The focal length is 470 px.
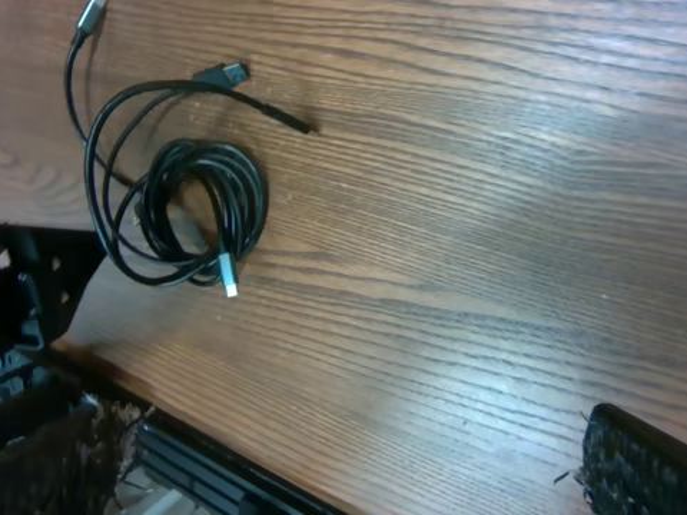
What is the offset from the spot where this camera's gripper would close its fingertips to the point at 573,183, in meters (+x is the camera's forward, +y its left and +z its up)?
(0.130, -0.111, 0.071)

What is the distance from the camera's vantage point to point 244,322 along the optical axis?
36.4 cm

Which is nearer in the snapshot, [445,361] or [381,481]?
[445,361]

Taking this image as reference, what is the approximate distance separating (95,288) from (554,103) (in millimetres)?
426

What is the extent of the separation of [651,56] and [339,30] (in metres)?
0.159

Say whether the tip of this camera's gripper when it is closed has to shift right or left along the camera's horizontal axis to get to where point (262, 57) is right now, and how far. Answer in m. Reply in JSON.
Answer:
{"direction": "left", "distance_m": 0.054}

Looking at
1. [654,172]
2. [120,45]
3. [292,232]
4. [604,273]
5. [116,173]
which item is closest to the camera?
[654,172]

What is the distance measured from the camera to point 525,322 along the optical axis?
254mm

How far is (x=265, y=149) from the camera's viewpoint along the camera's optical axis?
0.312 metres

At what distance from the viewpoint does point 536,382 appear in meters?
0.260

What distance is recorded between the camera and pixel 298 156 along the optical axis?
0.986 ft

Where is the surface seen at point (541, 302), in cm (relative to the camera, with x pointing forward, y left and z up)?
(24.7, -10.7, -2.4)

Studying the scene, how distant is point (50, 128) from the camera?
42.5 centimetres

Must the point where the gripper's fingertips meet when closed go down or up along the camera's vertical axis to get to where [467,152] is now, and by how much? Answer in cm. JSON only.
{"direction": "up", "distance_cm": 9.1}

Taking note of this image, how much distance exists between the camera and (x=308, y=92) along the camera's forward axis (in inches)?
11.24

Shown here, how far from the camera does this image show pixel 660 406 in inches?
9.04

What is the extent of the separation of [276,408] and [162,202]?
0.181 m

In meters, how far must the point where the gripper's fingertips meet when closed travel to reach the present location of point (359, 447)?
0.263

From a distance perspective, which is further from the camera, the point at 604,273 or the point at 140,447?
the point at 140,447

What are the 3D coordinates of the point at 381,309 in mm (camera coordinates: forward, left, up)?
(298, -25, -34)

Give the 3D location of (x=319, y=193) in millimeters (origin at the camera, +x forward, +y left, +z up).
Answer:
(300, 15, 41)

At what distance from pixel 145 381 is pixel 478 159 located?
37.5 cm

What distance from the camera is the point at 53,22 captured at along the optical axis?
0.387 metres

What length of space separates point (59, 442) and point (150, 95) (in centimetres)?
33.0

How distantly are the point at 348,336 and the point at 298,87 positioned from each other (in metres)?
0.165

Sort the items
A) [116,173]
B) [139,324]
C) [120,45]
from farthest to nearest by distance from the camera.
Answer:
[139,324]
[116,173]
[120,45]

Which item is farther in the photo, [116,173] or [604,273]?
[116,173]
